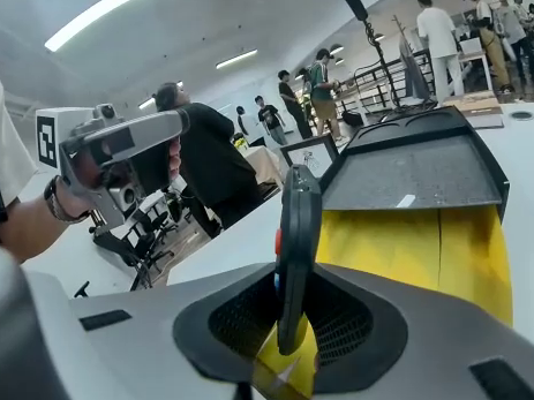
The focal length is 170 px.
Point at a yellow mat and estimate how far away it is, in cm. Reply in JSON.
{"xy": [420, 249], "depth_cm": 15.1}
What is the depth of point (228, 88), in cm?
518.7
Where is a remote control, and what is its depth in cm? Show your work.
Position in the image: (296, 229)
Edge pixels: (277, 258), (314, 262)
Size in pixels = √((314 − 277)² + (262 − 258)²) = 37 px
True size ≈ 1.6 cm
Depth = focal length × true size ÷ size in pixels = 170 × 1.6 ÷ 37 = 7.4 cm
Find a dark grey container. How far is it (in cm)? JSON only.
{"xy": [414, 173], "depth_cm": 17.3}
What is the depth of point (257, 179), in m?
1.855
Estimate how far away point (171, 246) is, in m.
2.806
